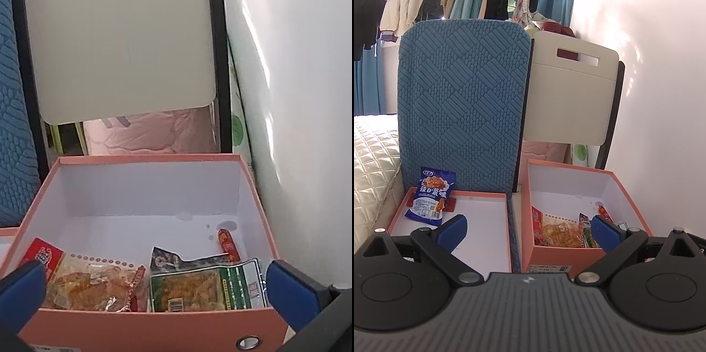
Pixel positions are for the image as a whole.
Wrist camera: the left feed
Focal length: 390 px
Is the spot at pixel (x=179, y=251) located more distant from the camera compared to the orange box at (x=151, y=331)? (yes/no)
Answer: Yes.
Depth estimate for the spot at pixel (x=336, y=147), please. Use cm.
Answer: That's 66.2cm.
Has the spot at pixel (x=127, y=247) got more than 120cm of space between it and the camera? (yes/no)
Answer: No.
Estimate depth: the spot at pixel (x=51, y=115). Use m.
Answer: Its depth is about 0.601m.
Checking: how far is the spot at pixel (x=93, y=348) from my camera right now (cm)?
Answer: Close to 34.9cm.
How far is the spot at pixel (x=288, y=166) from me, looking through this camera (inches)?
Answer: Its depth is about 35.3in.
